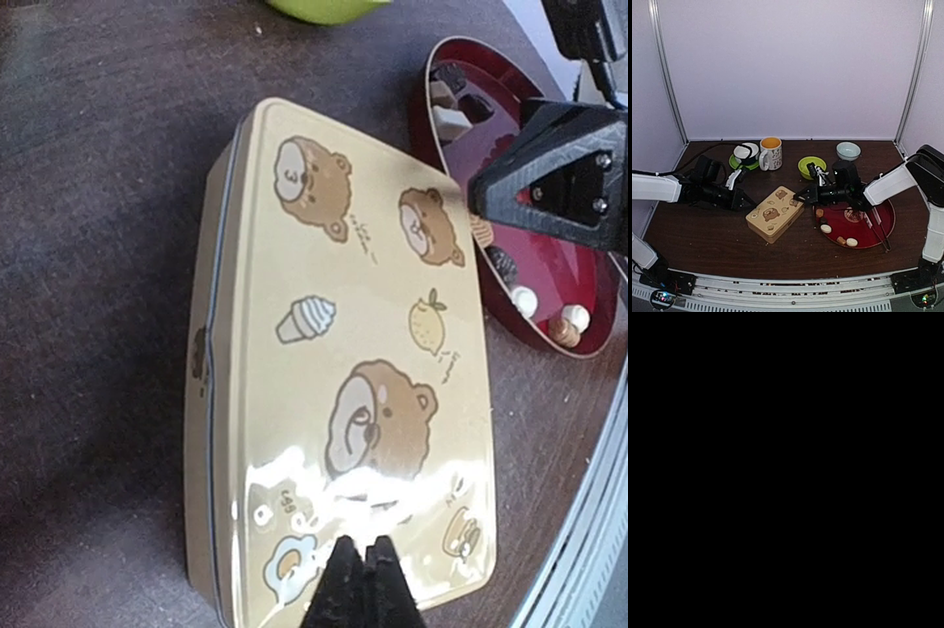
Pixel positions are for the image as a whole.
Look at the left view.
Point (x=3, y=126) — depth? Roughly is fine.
6 in from the camera.
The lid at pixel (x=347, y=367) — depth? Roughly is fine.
6 in from the camera.
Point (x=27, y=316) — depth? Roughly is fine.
5 in from the camera.
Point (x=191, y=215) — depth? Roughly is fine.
7 in from the camera.
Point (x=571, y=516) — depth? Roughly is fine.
11 in from the camera.
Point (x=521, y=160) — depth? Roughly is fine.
6 in from the camera.
